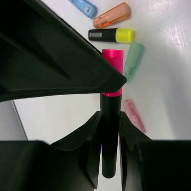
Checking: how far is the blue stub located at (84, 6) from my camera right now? About 13.1 inches
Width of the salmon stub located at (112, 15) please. About 1.1 inches
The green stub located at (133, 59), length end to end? About 3.0 inches
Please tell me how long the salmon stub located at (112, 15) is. About 3.4 inches
